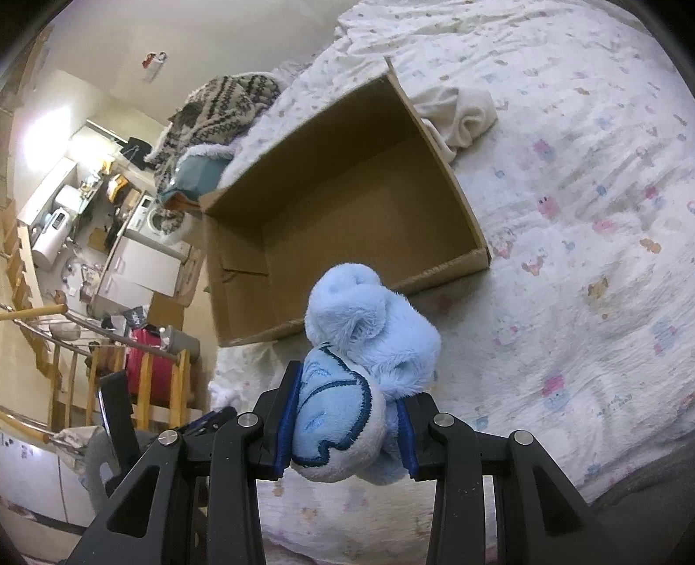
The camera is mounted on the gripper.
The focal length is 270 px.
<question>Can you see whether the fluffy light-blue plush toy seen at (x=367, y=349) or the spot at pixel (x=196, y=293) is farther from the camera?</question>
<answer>The spot at pixel (x=196, y=293)</answer>
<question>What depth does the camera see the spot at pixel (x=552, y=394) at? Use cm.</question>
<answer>13.7 cm</answer>
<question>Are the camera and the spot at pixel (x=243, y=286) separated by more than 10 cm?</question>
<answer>Yes</answer>
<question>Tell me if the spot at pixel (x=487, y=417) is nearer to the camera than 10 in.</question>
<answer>Yes</answer>
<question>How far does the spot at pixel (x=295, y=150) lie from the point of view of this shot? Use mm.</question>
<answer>266 mm</answer>
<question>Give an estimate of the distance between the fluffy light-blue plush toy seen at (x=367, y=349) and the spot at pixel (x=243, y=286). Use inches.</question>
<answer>11.2 in</answer>
